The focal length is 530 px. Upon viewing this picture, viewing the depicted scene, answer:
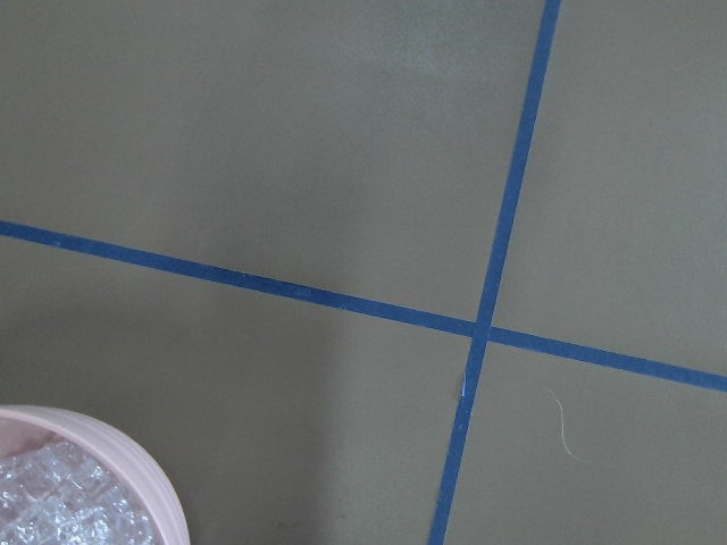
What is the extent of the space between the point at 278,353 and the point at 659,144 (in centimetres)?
29.0

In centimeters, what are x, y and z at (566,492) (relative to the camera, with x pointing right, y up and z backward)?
(13.3, -14.7, -34.7)

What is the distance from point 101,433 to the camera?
28.0 cm

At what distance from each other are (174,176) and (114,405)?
0.521 feet

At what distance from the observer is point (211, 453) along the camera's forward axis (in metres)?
0.350

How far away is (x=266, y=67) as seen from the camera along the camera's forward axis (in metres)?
0.354

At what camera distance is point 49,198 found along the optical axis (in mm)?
354

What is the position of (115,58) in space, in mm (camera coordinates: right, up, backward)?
(-169, 144, -355)

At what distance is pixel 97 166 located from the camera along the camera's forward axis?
1.161ft

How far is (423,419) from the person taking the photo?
1.144ft

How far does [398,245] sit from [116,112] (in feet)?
0.689

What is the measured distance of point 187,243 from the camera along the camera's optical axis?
35.2 centimetres

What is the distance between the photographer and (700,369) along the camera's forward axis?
348 mm

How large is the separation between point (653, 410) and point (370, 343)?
193 millimetres

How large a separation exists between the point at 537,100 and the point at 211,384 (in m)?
0.289

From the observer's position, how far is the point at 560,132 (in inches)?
13.81

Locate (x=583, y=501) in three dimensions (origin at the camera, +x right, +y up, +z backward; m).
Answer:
(0.144, -0.153, -0.347)

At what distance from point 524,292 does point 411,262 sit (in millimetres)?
77
